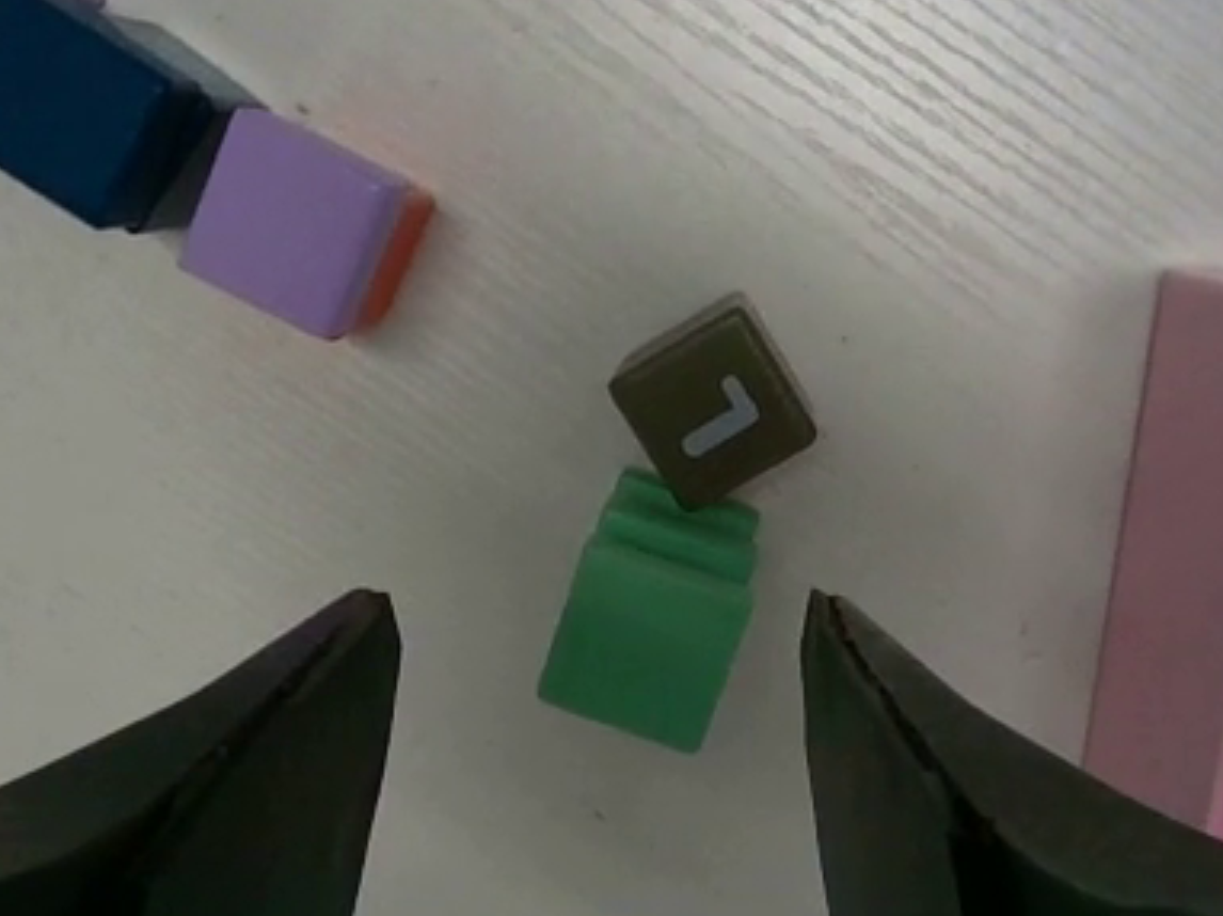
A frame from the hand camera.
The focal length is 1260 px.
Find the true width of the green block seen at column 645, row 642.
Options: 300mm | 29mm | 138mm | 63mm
29mm
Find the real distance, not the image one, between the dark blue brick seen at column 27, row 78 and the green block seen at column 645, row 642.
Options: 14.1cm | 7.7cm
14.1cm
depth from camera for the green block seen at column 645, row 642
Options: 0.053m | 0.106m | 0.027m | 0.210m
0.210m
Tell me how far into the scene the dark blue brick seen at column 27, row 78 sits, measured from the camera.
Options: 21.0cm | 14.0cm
21.0cm
